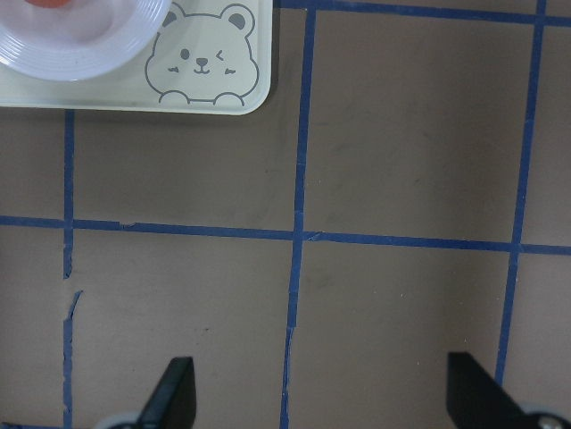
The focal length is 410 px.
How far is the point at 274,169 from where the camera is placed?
0.438 metres

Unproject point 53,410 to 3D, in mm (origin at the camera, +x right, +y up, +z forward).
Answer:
(-264, -221, 455)

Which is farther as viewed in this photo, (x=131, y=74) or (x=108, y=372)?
(x=108, y=372)

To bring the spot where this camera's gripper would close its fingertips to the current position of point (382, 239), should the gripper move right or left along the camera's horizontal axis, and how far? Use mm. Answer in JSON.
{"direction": "right", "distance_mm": 89}

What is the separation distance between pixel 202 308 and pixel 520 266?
35.3 centimetres

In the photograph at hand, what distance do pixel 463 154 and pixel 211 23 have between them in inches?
11.61

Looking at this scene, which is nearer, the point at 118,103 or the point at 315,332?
the point at 118,103

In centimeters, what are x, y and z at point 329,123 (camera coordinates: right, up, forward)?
(4.1, 9.2, 43.3)

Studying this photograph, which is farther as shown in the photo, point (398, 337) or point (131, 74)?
point (398, 337)

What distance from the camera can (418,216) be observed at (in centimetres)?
44.6

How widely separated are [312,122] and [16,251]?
1.125 ft

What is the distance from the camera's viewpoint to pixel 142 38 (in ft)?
1.368

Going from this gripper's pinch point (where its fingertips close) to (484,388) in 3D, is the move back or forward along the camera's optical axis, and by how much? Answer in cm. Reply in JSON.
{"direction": "back", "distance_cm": 4.0}

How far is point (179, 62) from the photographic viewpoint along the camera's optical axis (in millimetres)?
423

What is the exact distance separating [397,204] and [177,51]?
0.279 m

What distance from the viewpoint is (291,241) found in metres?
0.447

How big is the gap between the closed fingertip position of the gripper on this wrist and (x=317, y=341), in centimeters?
31.2

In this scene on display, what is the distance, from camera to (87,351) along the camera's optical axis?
17.67 inches

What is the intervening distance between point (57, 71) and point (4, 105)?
6.6cm

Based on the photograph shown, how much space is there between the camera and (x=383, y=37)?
0.424 metres

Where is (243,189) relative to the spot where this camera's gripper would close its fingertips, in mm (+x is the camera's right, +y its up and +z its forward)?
(-62, 83, 280)

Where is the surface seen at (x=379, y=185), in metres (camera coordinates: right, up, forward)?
(0.095, 0.028, 0.441)

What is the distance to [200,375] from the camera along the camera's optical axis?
1.506 feet

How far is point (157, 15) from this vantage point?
41.3 cm

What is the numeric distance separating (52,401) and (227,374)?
0.642 ft
